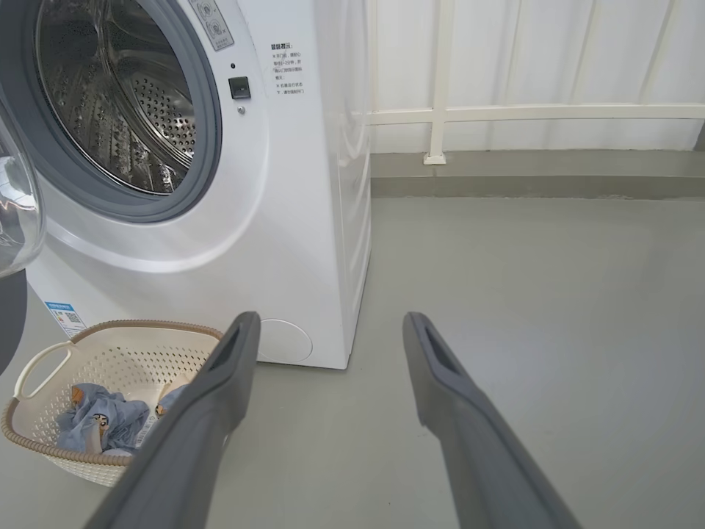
Question: In terms of depth, which comes first from the camera: the blue-topped energy label located at <64, 317> or pixel <37, 134>?
Answer: Pixel <37, 134> is closest.

Question: Please determine whether the white railing located at <510, 114> is closer to the camera than pixel <412, 278>. Yes or no?
Answer: no

Question: Say whether pixel <498, 42> is located less than 60cm from the camera that shot this. Yes or no?
Answer: no

Question: Can you tell me whether pixel <676, 432> or pixel <455, 173> is closer to the camera?
Answer: I'd say pixel <676, 432>.

Question: distance from camera to pixel <418, 292>? In cm, please.
Answer: Somewhere near 79.8cm.

Question: I'd like the distance from the camera to pixel <143, 62>. In cm, please.
Answer: It's 67.2cm away.

